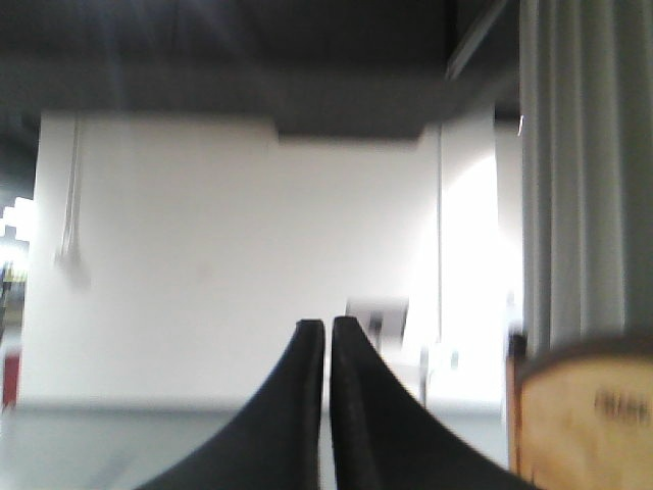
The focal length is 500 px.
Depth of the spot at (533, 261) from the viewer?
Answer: roughly 1713 millimetres
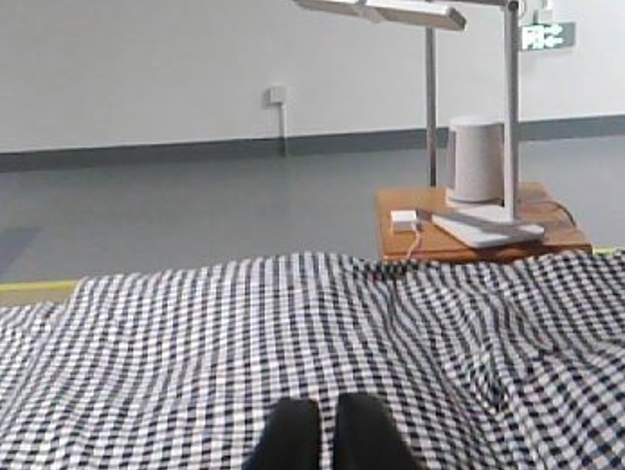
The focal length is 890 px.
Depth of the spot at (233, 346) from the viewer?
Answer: roughly 1086 millimetres
